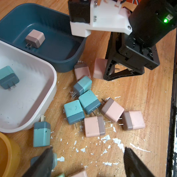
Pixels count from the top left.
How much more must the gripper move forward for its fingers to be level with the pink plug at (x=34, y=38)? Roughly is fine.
31 cm
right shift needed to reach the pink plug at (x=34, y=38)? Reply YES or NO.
NO
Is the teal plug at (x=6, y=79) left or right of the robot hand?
left
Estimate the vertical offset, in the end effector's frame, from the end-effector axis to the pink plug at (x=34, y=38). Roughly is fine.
6 cm up
